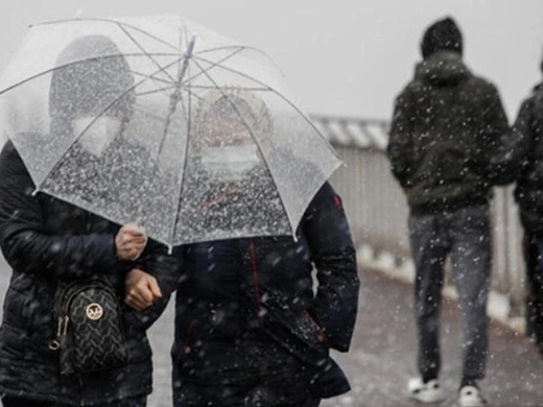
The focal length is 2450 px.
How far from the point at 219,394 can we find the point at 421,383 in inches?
206

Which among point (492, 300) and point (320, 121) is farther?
point (320, 121)

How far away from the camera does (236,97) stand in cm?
748

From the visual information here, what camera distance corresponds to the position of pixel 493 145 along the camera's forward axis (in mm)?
12205

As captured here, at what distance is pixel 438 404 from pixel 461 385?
0.73ft

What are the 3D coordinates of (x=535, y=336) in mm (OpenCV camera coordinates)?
(1577, 796, 14681)

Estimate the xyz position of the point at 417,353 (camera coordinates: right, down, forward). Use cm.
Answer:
(84, 86, 1409)

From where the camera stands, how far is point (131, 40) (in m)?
7.58

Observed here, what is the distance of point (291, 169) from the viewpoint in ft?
24.9

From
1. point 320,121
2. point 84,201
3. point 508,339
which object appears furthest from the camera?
point 320,121

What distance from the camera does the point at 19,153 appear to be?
7383mm

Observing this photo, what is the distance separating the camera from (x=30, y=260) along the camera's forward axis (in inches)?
292

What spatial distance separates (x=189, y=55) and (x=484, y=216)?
196 inches

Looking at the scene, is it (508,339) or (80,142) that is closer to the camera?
(80,142)

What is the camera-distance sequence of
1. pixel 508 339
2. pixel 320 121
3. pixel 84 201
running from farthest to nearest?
pixel 320 121
pixel 508 339
pixel 84 201

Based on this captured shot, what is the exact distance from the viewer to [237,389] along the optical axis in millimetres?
7631

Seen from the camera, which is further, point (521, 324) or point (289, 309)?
point (521, 324)

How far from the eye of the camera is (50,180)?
24.1 feet

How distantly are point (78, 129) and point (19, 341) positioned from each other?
2.25ft

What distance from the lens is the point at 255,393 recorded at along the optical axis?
7.64m

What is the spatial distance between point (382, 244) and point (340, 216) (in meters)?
14.9

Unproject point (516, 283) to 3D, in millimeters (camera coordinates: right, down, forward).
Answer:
(1680, 548, 16841)

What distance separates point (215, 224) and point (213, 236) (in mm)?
42
